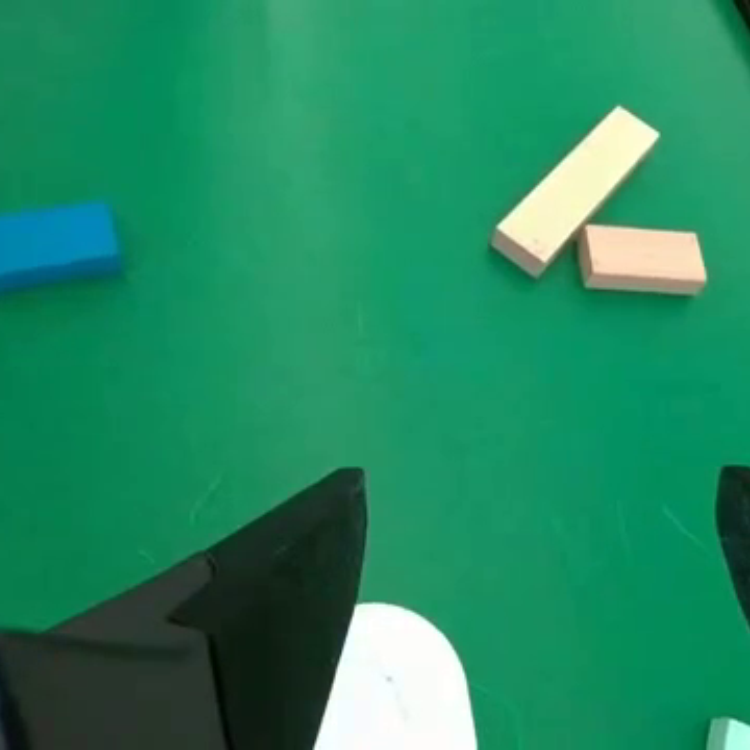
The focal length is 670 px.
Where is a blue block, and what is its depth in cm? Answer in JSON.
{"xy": [36, 242], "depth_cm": 26.8}
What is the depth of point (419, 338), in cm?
30.0
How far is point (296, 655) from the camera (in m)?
0.08
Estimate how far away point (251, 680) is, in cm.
6.5
